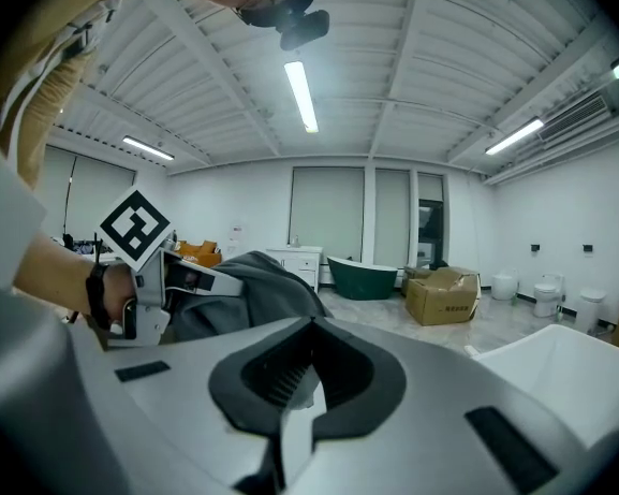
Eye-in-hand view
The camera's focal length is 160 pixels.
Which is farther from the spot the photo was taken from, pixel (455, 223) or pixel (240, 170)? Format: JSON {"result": "pixel (240, 170)"}
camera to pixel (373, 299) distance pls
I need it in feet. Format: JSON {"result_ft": 8.3}
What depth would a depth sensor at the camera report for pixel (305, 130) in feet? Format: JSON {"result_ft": 8.0}
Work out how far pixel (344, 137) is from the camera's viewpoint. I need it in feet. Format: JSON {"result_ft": 8.5}
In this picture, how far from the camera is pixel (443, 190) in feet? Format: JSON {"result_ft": 9.2}
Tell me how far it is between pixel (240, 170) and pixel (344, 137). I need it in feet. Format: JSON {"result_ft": 8.0}
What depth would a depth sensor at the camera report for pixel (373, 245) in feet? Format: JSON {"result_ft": 10.0}
